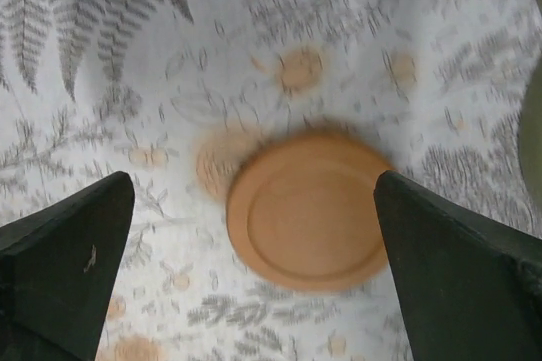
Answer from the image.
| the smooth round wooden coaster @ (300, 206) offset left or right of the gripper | 0.9 inches to the right |
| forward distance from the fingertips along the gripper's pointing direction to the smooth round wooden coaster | 1.0 inches |
